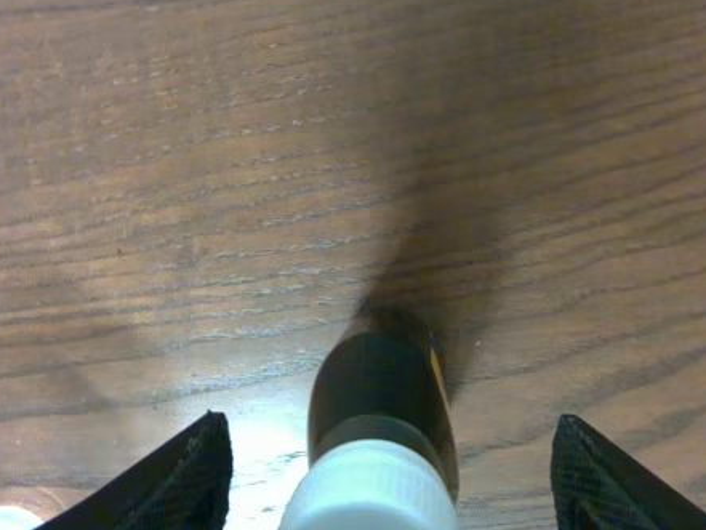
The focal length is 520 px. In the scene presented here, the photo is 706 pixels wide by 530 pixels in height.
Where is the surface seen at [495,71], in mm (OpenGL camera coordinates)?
(48, 66, -172)

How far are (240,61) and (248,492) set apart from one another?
156 millimetres

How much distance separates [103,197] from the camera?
0.194 m

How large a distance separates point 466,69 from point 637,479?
0.469 ft

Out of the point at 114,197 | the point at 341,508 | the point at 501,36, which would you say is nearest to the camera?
the point at 341,508

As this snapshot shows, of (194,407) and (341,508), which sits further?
(194,407)

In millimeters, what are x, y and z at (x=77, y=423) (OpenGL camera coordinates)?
(-104, -60, -203)

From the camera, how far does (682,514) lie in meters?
0.058

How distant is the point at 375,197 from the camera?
0.181 m

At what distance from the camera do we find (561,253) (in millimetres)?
174

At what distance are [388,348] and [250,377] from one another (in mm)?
74

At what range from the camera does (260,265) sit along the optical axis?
0.188 meters

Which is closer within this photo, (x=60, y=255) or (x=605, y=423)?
(x=605, y=423)

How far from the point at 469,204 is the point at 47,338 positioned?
0.538 ft

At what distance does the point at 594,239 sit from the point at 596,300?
21 millimetres

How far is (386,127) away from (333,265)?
0.168 feet

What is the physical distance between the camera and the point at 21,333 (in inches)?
8.00

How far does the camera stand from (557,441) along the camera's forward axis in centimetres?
9.1

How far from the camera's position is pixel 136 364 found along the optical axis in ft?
0.649

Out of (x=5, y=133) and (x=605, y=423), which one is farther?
(x=5, y=133)

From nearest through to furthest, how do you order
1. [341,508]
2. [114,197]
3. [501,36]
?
[341,508]
[501,36]
[114,197]

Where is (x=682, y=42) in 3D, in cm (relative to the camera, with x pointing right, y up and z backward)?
(10.9, 7.4, -16.3)

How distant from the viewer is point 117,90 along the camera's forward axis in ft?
0.624
